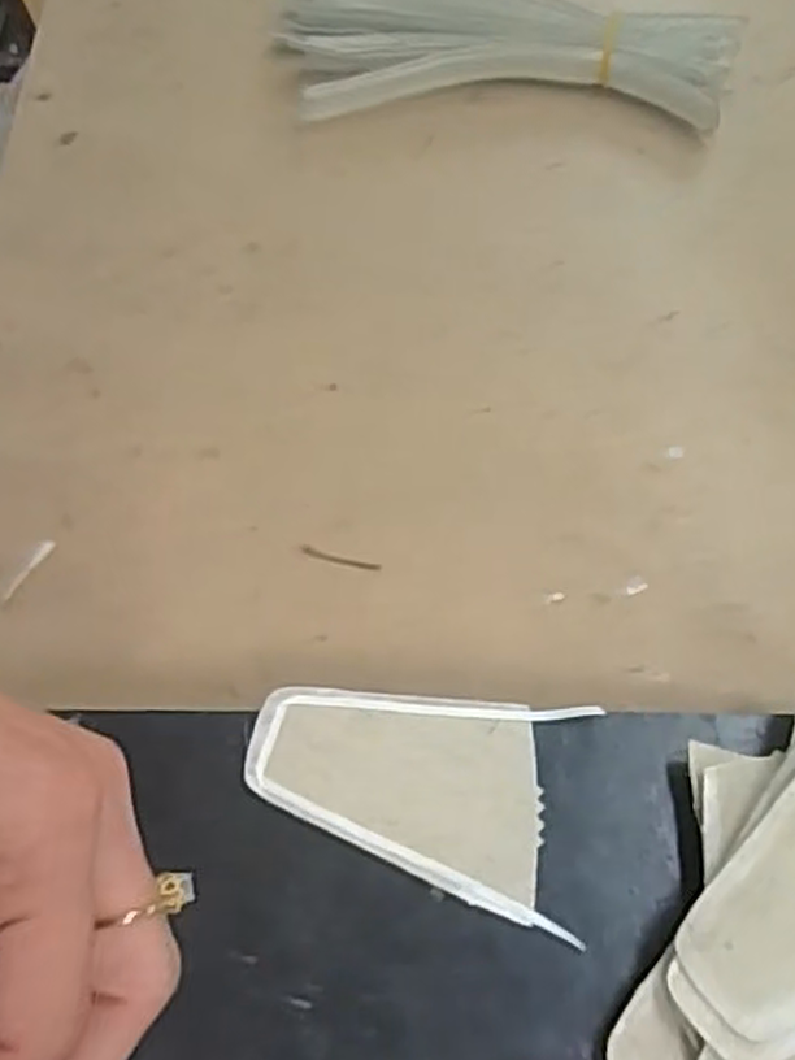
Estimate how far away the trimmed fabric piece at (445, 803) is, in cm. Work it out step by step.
Edges: (258, 713), (604, 713)
Actual span ≈ 10.0 cm
Span in the image = 604 − 258 = 346 px
Focal length ≈ 960 px
Depth = focal length × actual span / span in the image = 960 × 10.0 / 346 = 27.7 cm
